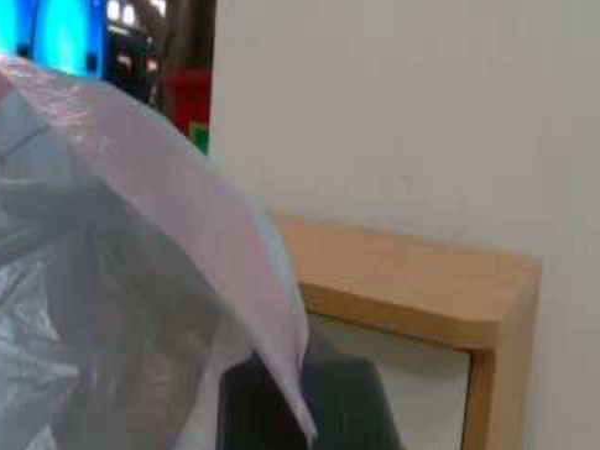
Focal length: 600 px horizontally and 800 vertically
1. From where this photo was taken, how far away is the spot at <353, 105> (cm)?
It's 75 centimetres away.
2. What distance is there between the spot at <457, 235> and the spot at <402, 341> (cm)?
It comes to 37 centimetres.
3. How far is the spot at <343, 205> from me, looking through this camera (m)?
0.76 metres.
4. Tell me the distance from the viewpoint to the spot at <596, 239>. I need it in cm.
Approximately 66 centimetres.
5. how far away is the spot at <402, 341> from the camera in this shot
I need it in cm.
Looks like 36 centimetres.
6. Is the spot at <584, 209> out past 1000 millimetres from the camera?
No.
